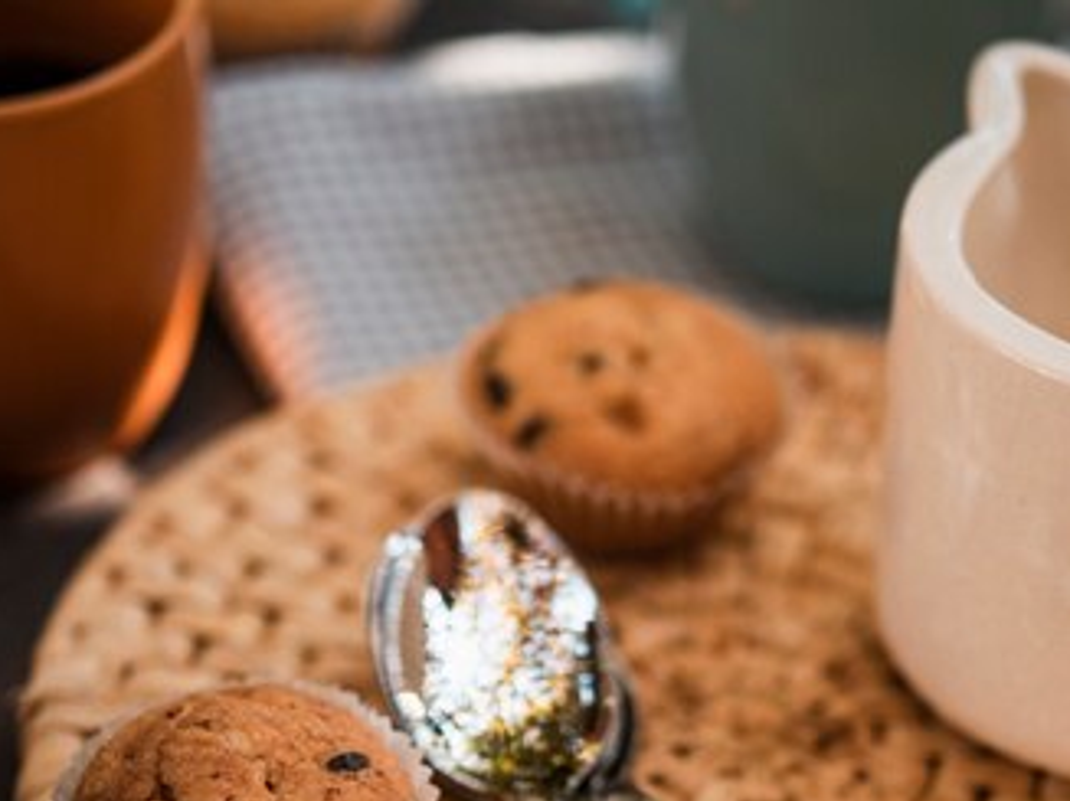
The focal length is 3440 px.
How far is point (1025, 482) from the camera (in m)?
0.431
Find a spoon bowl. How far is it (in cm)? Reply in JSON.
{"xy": [495, 652], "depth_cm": 46.7}
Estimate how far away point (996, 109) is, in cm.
45.9
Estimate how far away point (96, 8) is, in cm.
52.1
